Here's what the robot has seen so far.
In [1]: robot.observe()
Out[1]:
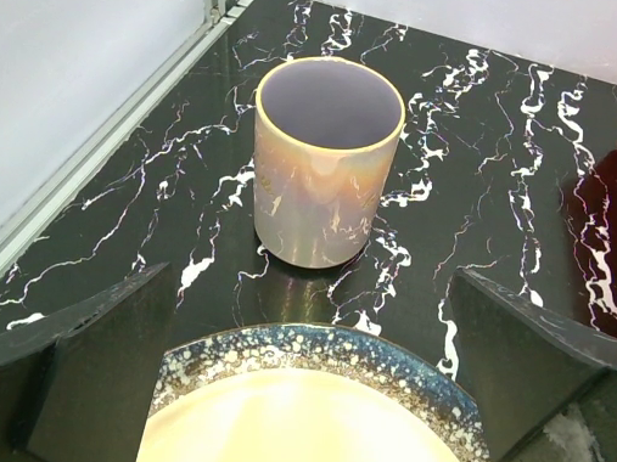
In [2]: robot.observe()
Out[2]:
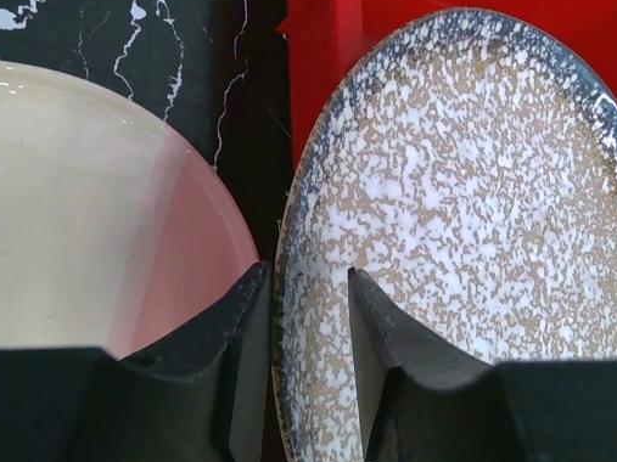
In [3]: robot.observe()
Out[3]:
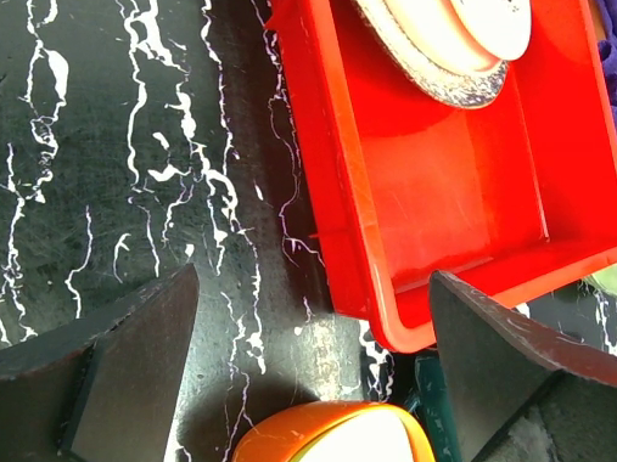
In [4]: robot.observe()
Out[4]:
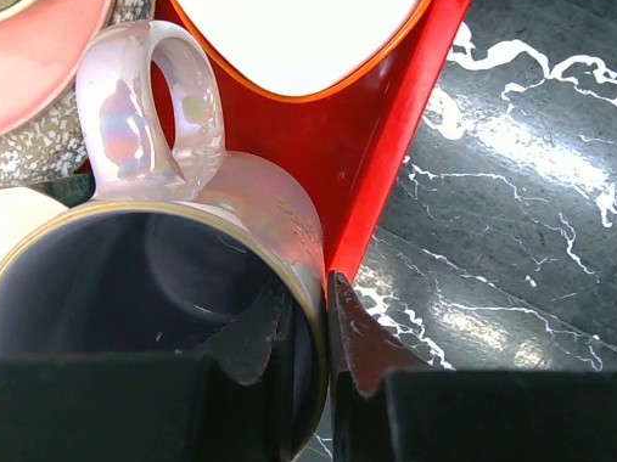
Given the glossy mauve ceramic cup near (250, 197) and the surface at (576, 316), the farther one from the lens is the surface at (576, 316).
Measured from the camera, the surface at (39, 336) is 126 millimetres away.
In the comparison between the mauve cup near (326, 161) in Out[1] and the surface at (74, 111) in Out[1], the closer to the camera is the mauve cup near (326, 161) in Out[1].
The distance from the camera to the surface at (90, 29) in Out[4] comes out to 256 millimetres.
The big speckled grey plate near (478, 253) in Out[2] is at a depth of 211 millimetres.
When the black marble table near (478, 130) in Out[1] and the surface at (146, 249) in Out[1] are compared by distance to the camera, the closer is the surface at (146, 249) in Out[1].
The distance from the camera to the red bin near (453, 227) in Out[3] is 395 millimetres.
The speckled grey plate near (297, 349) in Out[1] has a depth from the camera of 281 millimetres.
